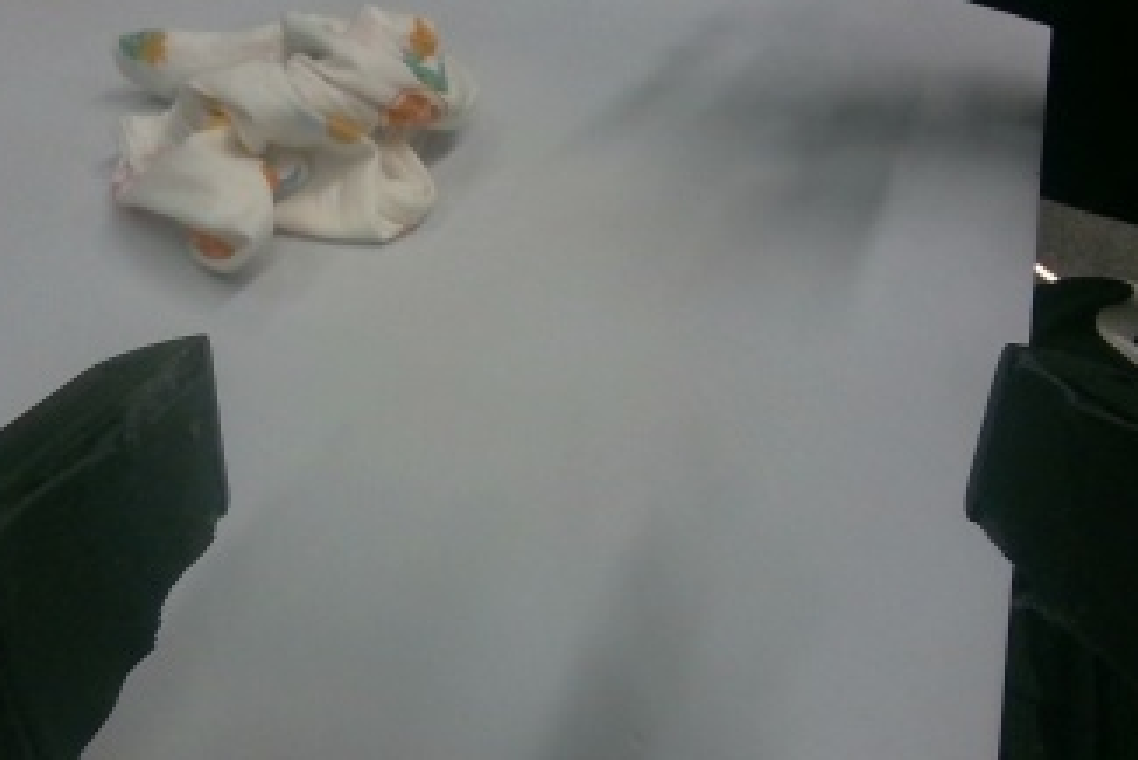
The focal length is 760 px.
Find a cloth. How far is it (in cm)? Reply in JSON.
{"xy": [306, 96], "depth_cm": 26.0}
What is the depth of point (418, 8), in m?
0.41
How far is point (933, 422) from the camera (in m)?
0.24
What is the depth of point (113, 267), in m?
0.25
